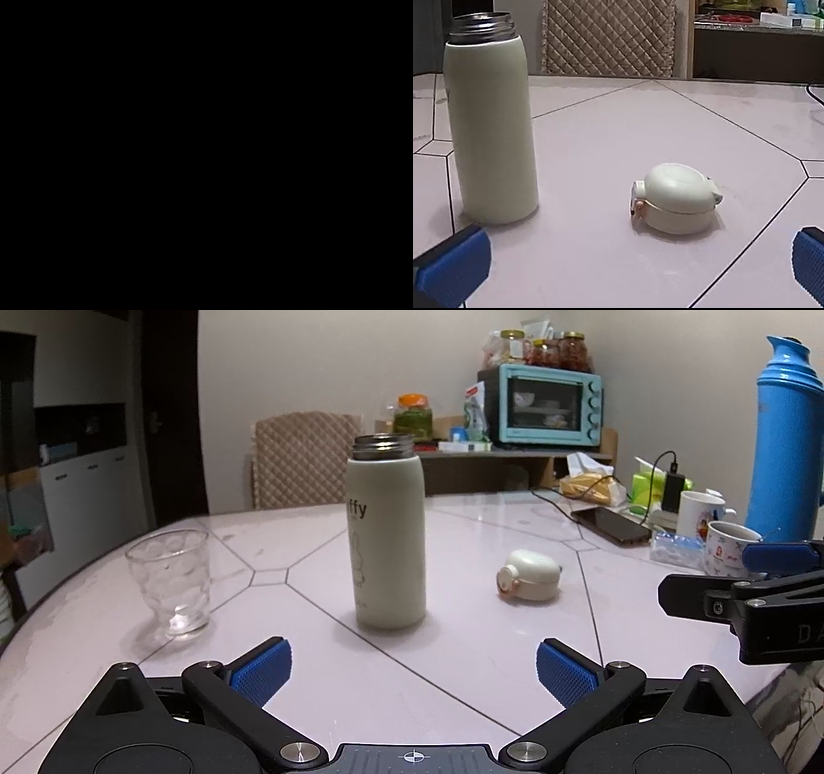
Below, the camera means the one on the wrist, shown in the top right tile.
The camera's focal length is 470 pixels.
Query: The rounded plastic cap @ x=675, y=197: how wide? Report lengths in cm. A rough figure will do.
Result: That'd be about 7 centimeters.
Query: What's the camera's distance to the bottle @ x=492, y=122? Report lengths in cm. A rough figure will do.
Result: The camera is 34 centimeters from the bottle @ x=492, y=122.
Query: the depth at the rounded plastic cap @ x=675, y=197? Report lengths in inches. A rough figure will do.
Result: Maybe 14 inches.
